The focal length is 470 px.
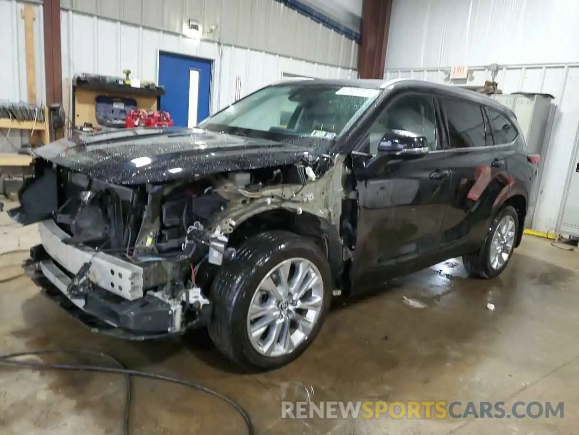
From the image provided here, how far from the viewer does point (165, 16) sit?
6.90m

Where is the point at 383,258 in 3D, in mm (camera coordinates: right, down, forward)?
(611, 262, 3043)

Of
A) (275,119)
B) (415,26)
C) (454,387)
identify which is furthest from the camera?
(415,26)

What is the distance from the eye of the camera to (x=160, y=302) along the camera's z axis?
6.89ft

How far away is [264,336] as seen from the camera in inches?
98.5

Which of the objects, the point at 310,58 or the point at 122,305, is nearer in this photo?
the point at 122,305

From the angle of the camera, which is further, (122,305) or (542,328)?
(542,328)

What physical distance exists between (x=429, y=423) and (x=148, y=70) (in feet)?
20.7

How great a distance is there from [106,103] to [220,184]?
16.3ft

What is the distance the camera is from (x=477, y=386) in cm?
262

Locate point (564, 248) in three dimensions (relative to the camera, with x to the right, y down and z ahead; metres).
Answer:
(3.59, 0.41, 6.13)

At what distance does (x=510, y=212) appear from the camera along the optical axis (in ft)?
14.0

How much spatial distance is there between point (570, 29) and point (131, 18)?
20.4ft

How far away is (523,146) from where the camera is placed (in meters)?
4.30

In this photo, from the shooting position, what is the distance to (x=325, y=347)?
2887 millimetres

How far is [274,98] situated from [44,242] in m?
1.81

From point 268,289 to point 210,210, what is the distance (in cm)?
50

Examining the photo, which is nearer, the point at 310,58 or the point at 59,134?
the point at 59,134

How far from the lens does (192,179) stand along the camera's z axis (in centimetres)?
222

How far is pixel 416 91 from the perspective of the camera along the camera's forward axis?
124 inches

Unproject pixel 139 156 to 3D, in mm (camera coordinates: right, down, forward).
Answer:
(-686, -278, 2148)

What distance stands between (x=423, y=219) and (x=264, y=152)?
4.53 feet

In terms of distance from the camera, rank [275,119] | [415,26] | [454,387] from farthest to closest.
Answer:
[415,26], [275,119], [454,387]
